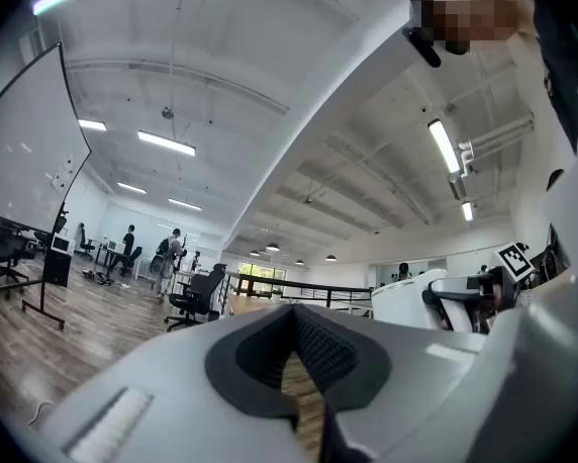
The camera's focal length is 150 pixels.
point (x=311, y=255) camera range - 9.3 m
point-to-point distance point (x=303, y=209)–point (x=376, y=195) - 2.8 m
nearer the camera, point (x=376, y=195) or point (x=422, y=166) - point (x=422, y=166)
depth of point (x=303, y=209) - 6.0 m
point (x=256, y=234) z-depth - 7.6 m
depth separation point (x=308, y=129) to point (x=256, y=248) - 6.7 m
